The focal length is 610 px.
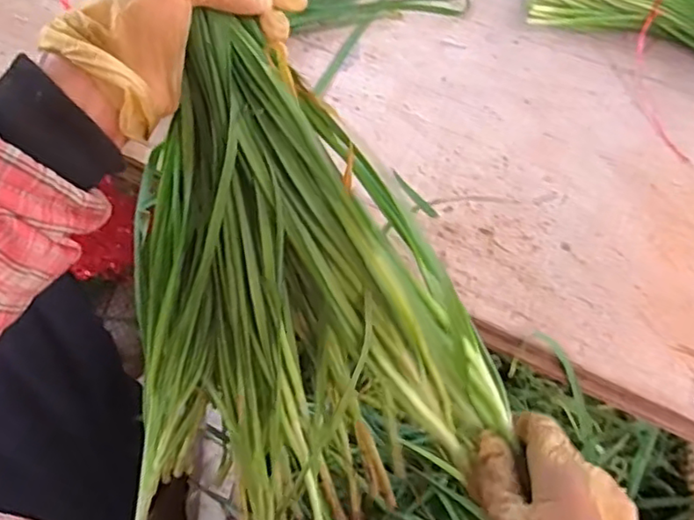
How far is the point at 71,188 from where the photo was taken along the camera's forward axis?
0.271 metres

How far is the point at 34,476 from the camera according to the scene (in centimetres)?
50.6

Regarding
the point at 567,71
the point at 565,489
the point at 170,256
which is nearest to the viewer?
the point at 565,489

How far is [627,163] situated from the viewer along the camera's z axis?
0.566 meters

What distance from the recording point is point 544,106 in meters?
0.592

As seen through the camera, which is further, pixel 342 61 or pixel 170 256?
pixel 342 61

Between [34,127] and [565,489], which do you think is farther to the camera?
[565,489]

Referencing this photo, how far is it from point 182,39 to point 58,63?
57mm

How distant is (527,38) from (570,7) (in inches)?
2.01

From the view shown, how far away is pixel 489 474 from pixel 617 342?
20.8cm

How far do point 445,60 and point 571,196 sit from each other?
19.0 centimetres

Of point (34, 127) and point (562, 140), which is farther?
point (562, 140)

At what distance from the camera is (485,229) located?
1.754 feet

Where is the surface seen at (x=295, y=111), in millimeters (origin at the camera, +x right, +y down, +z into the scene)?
(-26, -77, 305)

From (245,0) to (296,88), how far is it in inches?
1.94

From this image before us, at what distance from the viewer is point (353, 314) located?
0.342 meters

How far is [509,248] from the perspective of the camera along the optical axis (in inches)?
20.77

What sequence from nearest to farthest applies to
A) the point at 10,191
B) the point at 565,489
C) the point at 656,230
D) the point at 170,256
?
1. the point at 10,191
2. the point at 565,489
3. the point at 170,256
4. the point at 656,230

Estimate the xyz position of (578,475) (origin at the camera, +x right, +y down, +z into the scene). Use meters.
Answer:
(0.117, 0.108, 0.323)

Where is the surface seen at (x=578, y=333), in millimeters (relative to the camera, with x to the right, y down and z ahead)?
(184, 56, 497)

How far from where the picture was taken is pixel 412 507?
22.25 inches

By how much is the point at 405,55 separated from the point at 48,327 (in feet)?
1.395

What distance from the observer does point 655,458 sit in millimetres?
686
